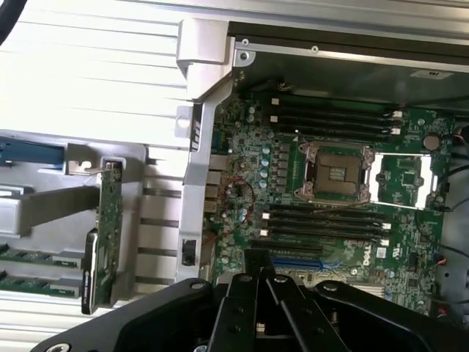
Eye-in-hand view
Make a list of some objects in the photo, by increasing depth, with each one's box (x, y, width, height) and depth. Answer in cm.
1. gray plastic part: [177, 18, 57, 83], 20.2 cm
2. gray plastic part: [0, 186, 100, 51], 23.1 cm
3. blue plastic part: [0, 137, 65, 29], 25.5 cm
4. green expansion card: [81, 161, 41, 154], 30.6 cm
5. green expansion card: [0, 244, 81, 24], 35.1 cm
6. green expansion card: [0, 271, 80, 27], 35.1 cm
7. green expansion card: [205, 94, 249, 220], 35.6 cm
8. blue plastic part: [272, 257, 51, 13], 35.9 cm

